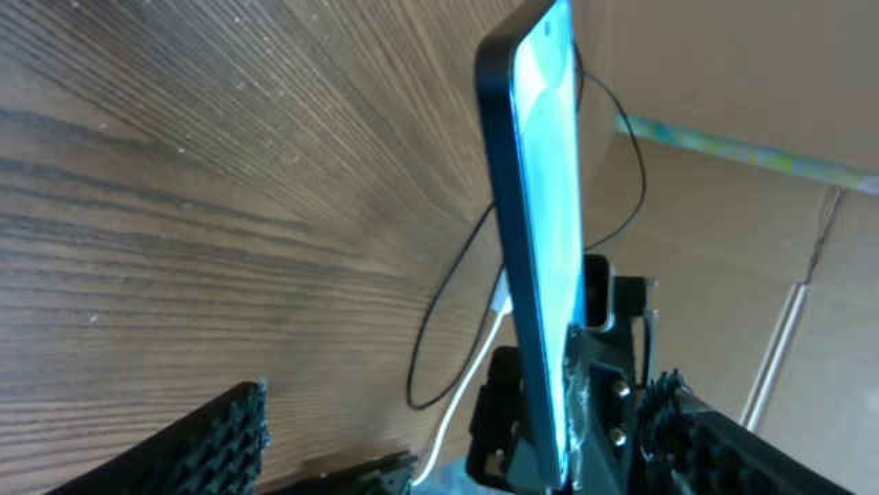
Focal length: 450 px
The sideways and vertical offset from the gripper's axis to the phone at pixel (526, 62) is 1.9 cm right and 6.6 cm up.
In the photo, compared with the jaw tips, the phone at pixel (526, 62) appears higher.
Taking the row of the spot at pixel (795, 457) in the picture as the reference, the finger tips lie above it.
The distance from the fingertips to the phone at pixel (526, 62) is 7.5 cm.
